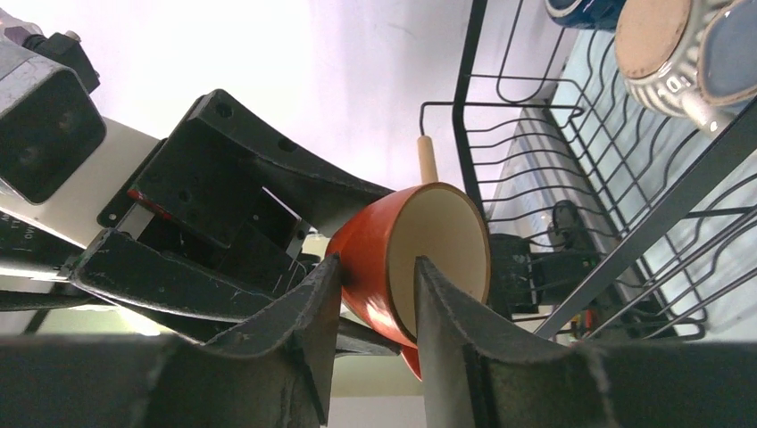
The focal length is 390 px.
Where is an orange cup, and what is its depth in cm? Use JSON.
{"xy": [421, 222], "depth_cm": 14.6}
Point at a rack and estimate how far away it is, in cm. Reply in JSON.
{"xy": [655, 183], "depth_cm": 34.3}
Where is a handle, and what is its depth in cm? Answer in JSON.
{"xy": [427, 164], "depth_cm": 44.1}
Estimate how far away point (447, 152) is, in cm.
71.7
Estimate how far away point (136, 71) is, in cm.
58.1
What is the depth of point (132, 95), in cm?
61.0
